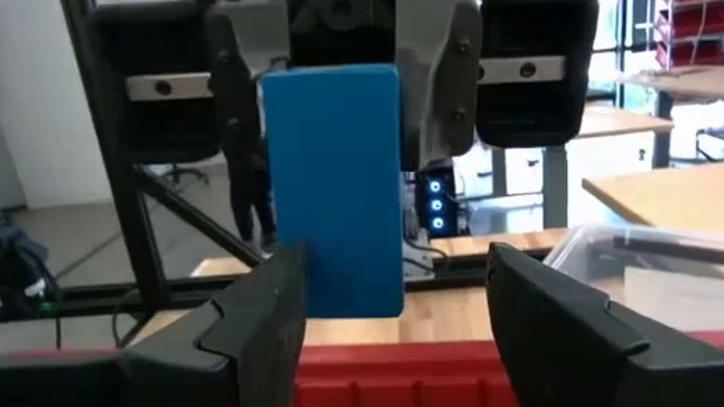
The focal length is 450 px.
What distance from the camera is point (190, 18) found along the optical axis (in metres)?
0.172

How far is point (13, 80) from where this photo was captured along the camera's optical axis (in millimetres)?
3941

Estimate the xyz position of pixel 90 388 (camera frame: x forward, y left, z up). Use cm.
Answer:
(3.6, 2.1, -1.4)

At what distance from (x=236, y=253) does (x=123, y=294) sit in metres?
0.245

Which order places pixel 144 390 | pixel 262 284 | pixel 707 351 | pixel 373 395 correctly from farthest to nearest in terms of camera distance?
pixel 373 395
pixel 262 284
pixel 707 351
pixel 144 390

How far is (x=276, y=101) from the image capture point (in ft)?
0.331

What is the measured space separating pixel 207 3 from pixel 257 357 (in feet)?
0.488

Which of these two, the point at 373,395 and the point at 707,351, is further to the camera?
the point at 373,395

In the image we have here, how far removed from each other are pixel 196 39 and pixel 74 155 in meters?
4.656

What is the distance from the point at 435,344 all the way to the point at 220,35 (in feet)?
0.593

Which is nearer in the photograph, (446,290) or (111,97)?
(111,97)

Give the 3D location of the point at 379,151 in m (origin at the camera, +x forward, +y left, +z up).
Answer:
(0.103, -0.004, 0.012)

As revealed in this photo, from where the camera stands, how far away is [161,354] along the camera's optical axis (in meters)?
0.059

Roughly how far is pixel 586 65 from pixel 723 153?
4.045m

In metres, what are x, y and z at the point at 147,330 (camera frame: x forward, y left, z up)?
(0.673, 0.313, -0.185)

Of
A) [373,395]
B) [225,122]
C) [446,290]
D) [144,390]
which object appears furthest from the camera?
[446,290]

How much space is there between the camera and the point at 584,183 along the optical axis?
961 millimetres

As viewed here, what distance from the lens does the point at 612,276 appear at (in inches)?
19.12

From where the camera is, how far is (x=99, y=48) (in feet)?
0.564

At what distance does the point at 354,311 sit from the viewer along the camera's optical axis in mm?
115

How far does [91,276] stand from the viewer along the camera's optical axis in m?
2.822

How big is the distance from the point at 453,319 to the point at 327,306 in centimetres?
53.6

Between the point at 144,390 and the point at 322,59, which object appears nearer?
the point at 144,390
